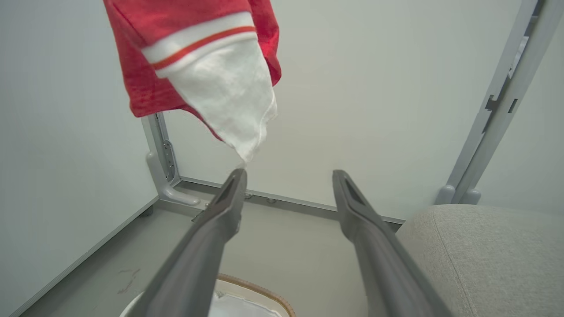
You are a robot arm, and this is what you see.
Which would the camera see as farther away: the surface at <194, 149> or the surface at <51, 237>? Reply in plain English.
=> That's the surface at <194, 149>.
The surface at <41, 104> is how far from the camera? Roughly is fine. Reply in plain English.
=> 16 in, roughly.
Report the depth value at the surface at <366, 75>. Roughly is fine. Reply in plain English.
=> Depth: 22 in.
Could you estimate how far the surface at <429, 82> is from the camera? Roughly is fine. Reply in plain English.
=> Close to 21 in.
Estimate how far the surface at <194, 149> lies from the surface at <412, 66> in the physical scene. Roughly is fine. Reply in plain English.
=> About 29 in.
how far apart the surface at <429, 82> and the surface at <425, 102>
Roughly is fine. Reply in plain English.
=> I get 2 in.
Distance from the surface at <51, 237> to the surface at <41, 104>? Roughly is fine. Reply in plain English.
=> Around 12 in.
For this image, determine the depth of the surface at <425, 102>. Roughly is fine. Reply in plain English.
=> Roughly 22 in.
